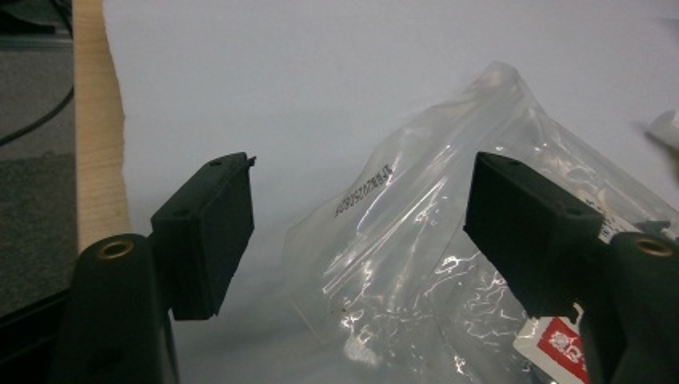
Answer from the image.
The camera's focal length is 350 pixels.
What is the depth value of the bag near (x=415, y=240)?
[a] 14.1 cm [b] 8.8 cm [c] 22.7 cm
a
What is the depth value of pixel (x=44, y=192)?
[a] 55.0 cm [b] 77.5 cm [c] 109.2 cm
b
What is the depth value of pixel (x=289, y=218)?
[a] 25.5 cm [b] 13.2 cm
b
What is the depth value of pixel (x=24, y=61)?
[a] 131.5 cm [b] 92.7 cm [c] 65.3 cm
b
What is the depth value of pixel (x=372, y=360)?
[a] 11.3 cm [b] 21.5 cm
a
